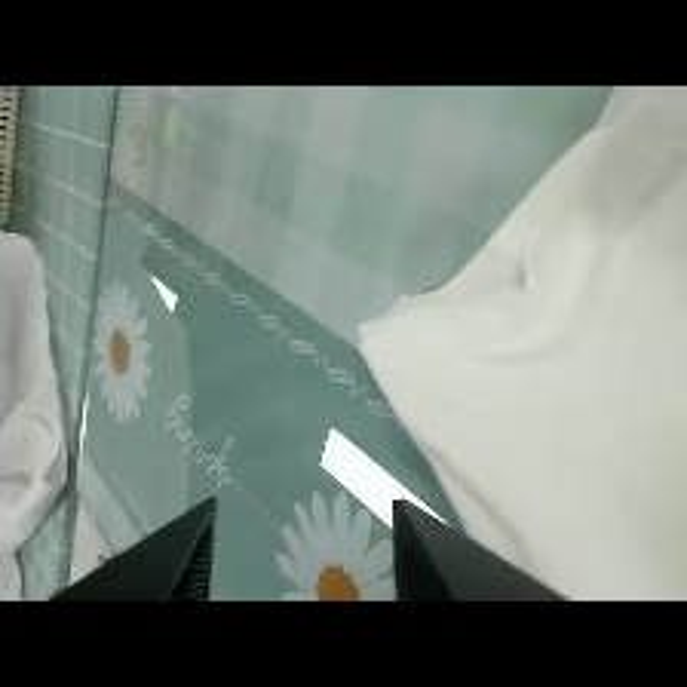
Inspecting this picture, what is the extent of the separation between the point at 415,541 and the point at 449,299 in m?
0.138

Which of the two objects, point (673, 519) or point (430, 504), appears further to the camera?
point (430, 504)

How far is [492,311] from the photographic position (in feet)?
0.876

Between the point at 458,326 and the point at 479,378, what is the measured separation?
23 millimetres

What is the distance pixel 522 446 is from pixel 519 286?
59 mm

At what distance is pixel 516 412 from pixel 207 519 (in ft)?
0.444

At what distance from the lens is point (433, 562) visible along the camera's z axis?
0.156m

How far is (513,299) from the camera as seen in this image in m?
0.259

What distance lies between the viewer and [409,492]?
331 mm

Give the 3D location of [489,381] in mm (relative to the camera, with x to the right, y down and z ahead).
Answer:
(73, 0, 269)

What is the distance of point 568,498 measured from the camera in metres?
0.245

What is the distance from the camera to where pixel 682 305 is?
0.696 ft

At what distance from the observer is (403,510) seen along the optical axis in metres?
0.186

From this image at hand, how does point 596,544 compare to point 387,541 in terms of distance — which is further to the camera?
point 387,541

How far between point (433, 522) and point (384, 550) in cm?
18.0

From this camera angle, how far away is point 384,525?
0.347 m

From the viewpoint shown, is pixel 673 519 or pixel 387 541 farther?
pixel 387 541

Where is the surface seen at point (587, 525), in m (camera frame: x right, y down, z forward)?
(0.098, 0.049, 0.240)

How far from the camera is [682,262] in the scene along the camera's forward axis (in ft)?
0.692

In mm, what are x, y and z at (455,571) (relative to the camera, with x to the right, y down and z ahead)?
(33, 40, 146)
